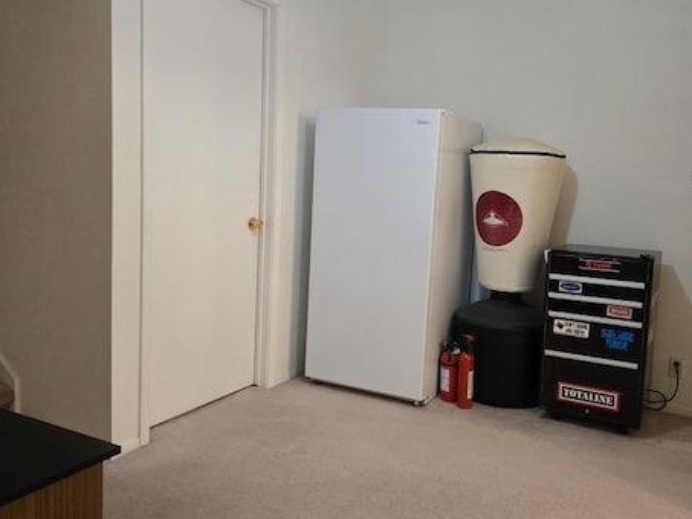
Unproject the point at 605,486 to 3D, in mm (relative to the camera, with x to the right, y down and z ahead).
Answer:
(1029, 898, 2597)

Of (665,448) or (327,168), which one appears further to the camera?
(327,168)

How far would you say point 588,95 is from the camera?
3.55 meters

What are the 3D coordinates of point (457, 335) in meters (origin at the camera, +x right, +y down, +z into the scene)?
(0.61, 0.41, 3.62)

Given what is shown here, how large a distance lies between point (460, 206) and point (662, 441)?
1543 mm

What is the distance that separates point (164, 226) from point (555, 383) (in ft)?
6.52

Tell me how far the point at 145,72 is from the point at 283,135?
0.96 metres

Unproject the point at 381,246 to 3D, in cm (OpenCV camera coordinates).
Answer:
(19, -7, 347)

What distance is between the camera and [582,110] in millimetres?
3570

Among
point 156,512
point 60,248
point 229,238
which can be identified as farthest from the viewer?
point 229,238

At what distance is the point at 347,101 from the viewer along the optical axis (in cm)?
401

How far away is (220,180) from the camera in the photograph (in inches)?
130

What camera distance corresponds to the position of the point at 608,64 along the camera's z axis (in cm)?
348

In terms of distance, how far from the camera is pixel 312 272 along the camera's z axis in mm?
3678

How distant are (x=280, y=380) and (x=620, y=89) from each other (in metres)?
2.43

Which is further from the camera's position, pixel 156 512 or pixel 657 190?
pixel 657 190

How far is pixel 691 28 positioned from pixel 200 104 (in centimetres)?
245

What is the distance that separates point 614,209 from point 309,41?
6.18 feet

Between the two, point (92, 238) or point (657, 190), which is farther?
point (657, 190)

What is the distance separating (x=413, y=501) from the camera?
2467 millimetres

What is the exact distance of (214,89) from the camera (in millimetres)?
3189

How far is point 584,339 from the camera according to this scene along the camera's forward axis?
3128mm

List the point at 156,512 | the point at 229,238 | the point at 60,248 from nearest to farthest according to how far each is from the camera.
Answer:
the point at 156,512 → the point at 60,248 → the point at 229,238
